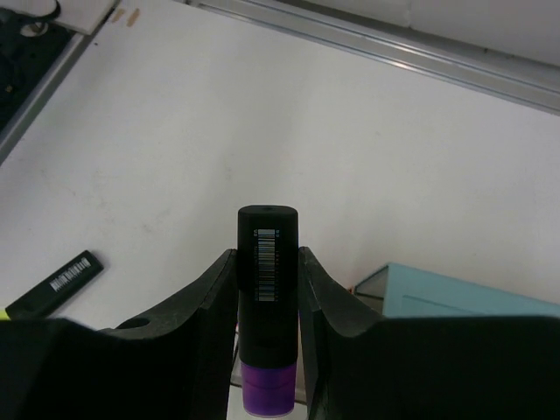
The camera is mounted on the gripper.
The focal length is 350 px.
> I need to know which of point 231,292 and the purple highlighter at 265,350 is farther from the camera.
The purple highlighter at 265,350
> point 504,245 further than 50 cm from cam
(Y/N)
N
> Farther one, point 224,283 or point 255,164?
Point 255,164
